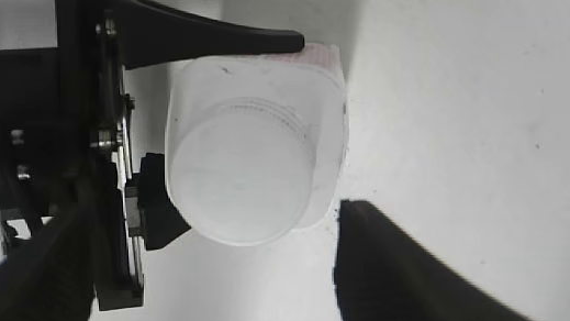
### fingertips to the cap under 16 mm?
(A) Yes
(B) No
B

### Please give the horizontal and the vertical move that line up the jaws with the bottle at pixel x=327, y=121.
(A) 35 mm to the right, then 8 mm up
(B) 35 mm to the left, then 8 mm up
A

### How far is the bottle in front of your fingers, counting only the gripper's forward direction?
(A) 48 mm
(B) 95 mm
A

